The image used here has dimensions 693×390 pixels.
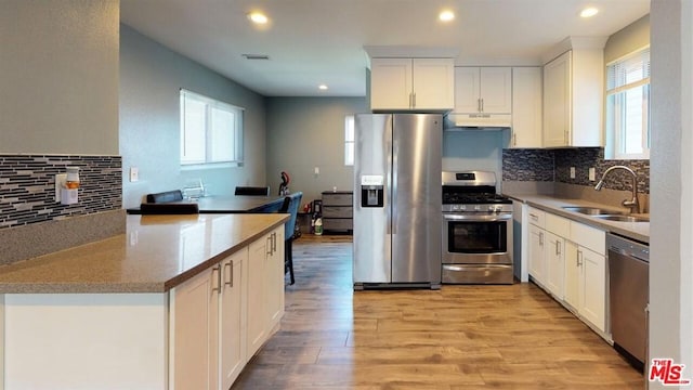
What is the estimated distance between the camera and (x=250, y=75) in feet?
19.9

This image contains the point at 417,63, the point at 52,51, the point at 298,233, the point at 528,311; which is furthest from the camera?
the point at 298,233

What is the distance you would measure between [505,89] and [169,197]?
3.60 meters

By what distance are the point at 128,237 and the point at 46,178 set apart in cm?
51

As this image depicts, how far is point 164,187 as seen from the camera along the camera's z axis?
4512 millimetres

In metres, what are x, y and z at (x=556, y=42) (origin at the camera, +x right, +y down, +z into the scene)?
(1.94, -1.41, 4.31)

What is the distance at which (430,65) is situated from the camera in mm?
4613

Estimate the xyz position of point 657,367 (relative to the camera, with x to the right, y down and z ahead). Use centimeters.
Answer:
(68, 38, 102)

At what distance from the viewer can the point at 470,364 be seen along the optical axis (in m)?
2.77

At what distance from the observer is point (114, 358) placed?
1.45 meters

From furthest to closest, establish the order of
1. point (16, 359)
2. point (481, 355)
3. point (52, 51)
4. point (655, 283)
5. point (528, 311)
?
point (528, 311), point (481, 355), point (52, 51), point (16, 359), point (655, 283)

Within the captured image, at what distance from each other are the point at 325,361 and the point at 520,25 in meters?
2.99

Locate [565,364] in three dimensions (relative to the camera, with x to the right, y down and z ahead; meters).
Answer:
(1.30, 1.01, 2.77)

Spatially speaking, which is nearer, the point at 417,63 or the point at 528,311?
the point at 528,311

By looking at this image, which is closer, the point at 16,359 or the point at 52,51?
the point at 16,359

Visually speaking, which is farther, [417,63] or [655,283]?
[417,63]

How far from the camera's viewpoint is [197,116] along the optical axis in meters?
5.62

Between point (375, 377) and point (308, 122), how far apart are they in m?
6.03

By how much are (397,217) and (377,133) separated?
820 mm

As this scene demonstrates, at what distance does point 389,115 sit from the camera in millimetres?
4371

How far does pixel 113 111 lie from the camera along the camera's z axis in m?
2.20

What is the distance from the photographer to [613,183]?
4.03 meters

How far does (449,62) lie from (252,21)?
1.99 meters
